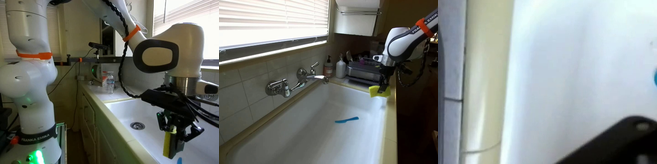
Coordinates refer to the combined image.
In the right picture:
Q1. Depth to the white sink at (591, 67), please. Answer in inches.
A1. about 15.8 in

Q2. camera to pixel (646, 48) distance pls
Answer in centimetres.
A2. about 39.1 cm

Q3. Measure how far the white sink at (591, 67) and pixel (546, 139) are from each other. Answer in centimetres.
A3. about 8.6 cm

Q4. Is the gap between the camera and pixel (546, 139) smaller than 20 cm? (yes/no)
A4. no

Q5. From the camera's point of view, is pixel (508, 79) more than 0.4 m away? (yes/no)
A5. no

